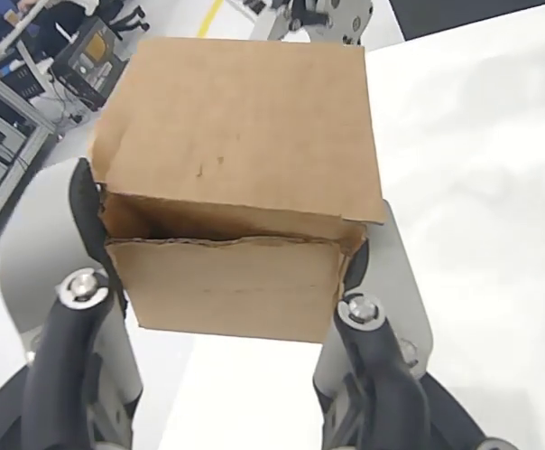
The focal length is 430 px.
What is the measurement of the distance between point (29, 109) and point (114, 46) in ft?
2.61

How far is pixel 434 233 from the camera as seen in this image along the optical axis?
0.51m

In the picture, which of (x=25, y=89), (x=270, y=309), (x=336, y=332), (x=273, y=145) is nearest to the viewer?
(x=336, y=332)

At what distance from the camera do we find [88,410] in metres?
0.07

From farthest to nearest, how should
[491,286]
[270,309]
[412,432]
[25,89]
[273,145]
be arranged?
[25,89] → [491,286] → [270,309] → [273,145] → [412,432]

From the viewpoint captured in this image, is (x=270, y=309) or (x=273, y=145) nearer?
(x=273, y=145)

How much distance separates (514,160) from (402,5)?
977 millimetres

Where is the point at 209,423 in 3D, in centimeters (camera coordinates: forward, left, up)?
(52.8, 7.6, -24.2)

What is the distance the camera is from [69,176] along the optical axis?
102mm

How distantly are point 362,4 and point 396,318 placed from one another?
354mm

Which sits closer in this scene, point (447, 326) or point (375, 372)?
point (375, 372)

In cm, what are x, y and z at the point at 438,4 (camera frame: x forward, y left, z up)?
(125.0, -47.7, 63.2)

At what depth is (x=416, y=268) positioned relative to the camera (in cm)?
49.8

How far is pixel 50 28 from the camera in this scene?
288.3cm

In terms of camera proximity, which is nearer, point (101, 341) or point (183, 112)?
point (101, 341)

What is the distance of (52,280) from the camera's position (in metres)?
0.09

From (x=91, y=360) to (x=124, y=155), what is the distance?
5.8 centimetres

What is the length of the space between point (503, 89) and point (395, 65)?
17.4 cm

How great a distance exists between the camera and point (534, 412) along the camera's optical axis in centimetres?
37.7

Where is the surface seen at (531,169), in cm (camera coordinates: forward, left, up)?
(48.8, -27.9, 6.0)

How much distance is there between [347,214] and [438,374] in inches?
15.04

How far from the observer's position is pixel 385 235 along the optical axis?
109 millimetres

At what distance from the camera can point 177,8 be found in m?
3.32
